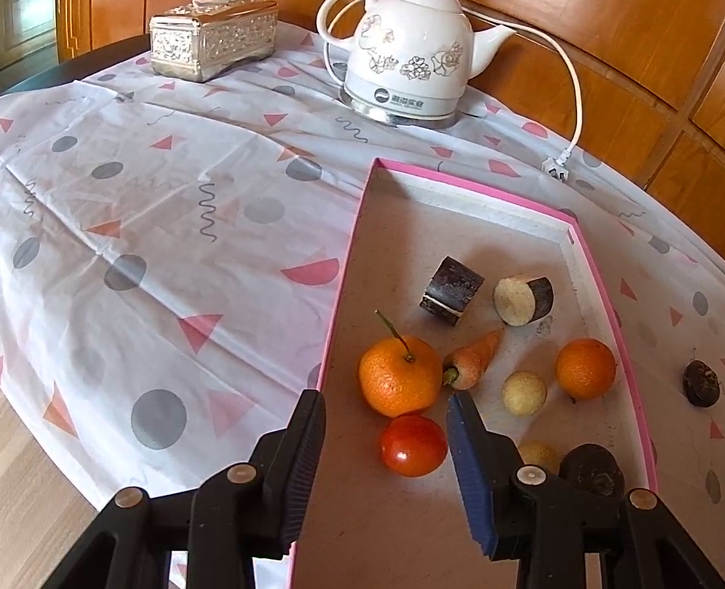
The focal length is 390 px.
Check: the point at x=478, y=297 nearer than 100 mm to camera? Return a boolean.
False
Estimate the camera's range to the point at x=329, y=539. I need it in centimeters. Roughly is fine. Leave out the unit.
14
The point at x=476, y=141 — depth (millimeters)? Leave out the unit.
427
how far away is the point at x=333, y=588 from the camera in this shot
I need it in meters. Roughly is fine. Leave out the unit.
0.13
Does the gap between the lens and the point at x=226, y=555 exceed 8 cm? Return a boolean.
False
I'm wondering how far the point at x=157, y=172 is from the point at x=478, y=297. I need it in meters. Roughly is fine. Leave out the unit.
0.28
